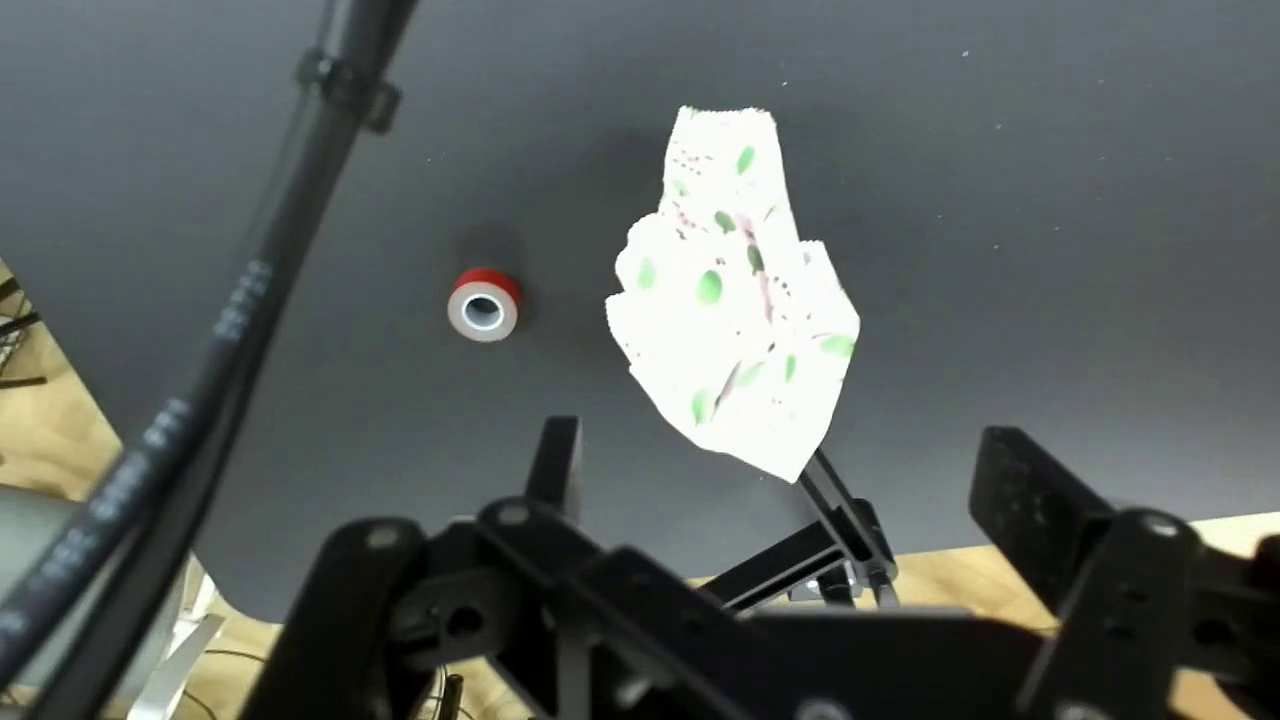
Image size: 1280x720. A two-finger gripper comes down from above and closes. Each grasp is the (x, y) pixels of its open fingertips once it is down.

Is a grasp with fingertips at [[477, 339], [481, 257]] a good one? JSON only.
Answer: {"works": true}

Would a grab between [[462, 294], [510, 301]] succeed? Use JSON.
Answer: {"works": false, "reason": "too_narrow"}

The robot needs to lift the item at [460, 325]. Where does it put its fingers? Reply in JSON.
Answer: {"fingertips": [[440, 287], [530, 314]]}

